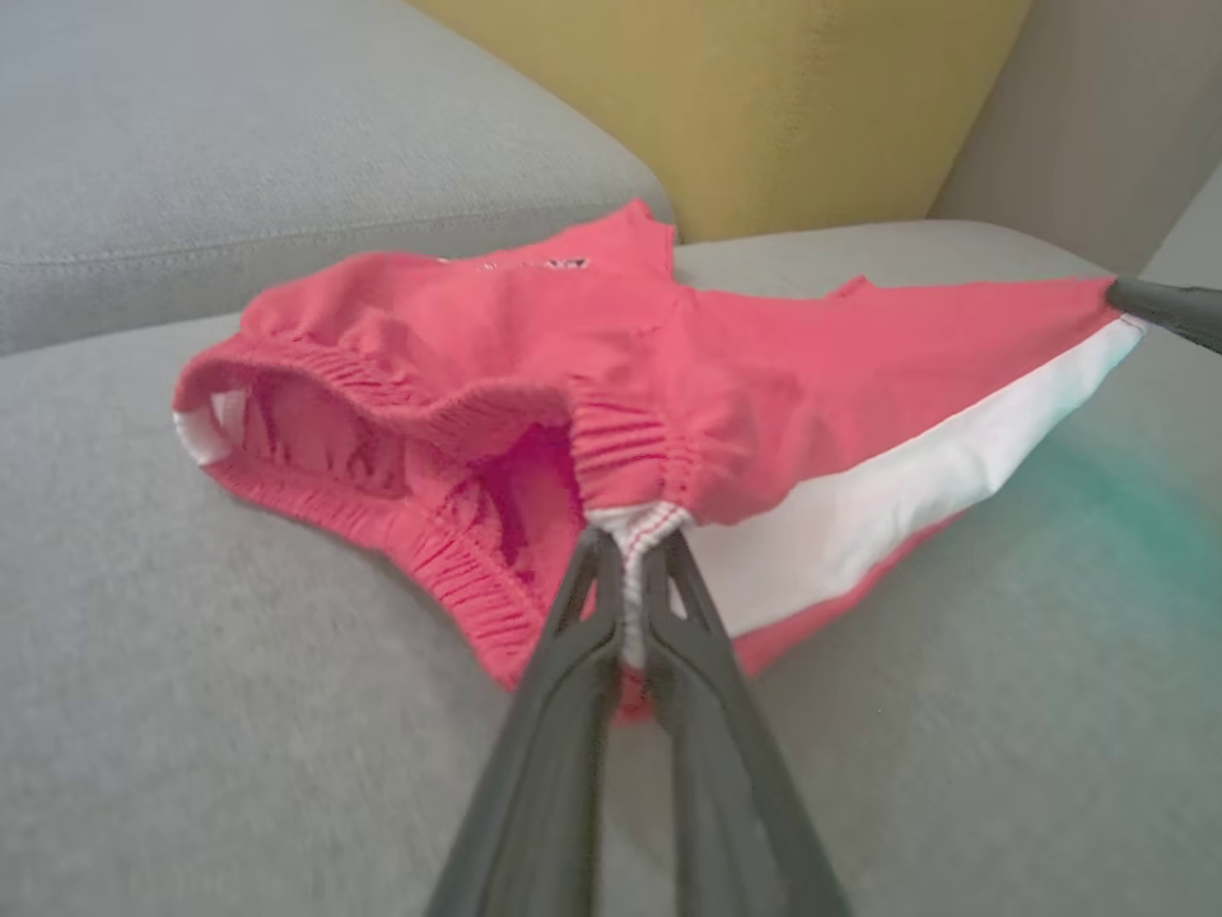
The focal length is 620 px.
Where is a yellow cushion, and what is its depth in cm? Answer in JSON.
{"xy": [789, 103], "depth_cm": 53.1}
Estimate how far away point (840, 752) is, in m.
0.174
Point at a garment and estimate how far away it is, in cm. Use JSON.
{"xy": [467, 405], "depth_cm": 15.6}
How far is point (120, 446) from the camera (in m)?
0.209
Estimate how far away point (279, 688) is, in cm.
15.9
